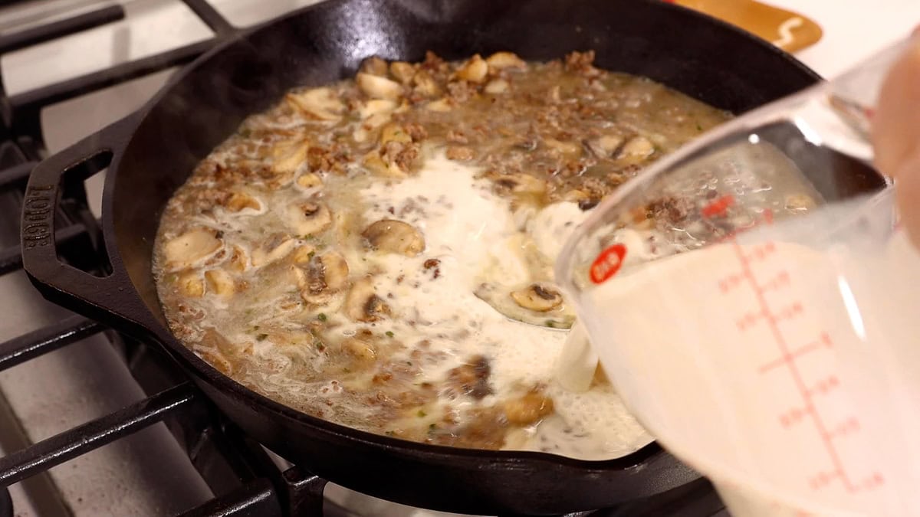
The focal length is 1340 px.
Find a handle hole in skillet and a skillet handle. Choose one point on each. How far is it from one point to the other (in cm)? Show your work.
Handle hole in skillet: at (81, 219), depth ≈ 61.7 cm
Skillet handle: at (44, 220), depth ≈ 52.9 cm
Gap in the image plane ≈ 1.1 cm
Depth gap = 61.7 - 52.9 = 8.8 cm
Total distance = √(gap in the image plane² + depth gap²) = √(1.1² + 8.8²) = 8.9 cm
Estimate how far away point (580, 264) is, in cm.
41.8
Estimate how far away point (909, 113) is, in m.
0.381
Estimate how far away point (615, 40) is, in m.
0.727
